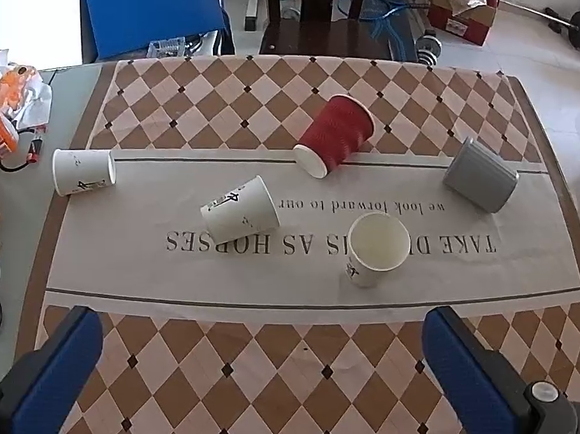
> Which way should the wrist shift in the image, left or right, to go from hovering above the grey cup at 479,182 to hovering above the white paper cup at 375,246?
Left
> If the arm must approach the grey cup at 479,182 from the side without crossing over the white paper cup at 375,246 in the image, should it come from the right or left?
Right
